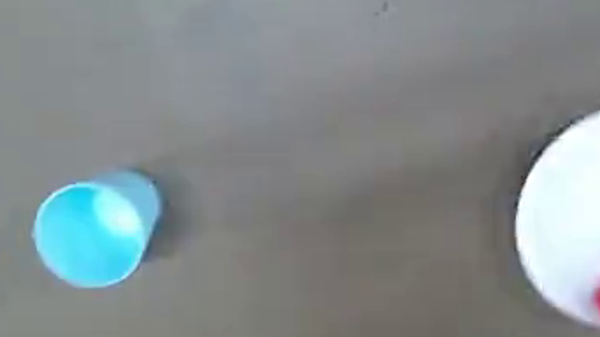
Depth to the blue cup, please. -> 52.1 centimeters.
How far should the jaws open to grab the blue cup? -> 8.9 centimeters.
